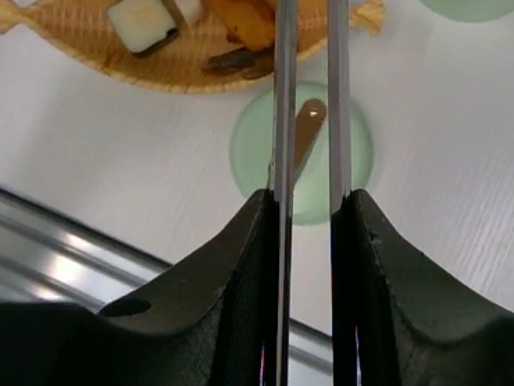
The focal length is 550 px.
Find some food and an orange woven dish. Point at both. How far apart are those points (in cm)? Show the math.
Food: pixel (143, 24), depth ≈ 40.9 cm
Orange woven dish: pixel (68, 17), depth ≈ 42.0 cm
Difference across the image ≈ 6.3 cm
Depth difference = 42.0 - 40.9 = 1.1 cm
Distance = √(difference across the image² + depth difference²) = √(6.3² + 1.1²) = 6.4 cm
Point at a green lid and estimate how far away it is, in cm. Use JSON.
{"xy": [254, 131], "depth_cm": 40.7}
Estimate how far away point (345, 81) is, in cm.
41.4
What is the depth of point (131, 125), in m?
0.44
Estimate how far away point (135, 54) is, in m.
0.41
